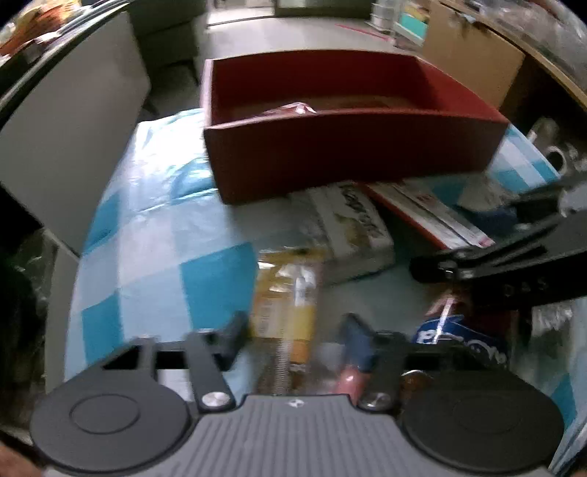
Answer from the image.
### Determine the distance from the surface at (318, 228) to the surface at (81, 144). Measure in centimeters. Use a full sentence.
In the real scene, the surface at (318, 228) and the surface at (81, 144) are separated by 42.2 centimeters, point to point.

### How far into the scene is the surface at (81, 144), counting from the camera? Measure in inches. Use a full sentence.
The estimated depth of the surface at (81, 144) from the camera is 12.4 inches.

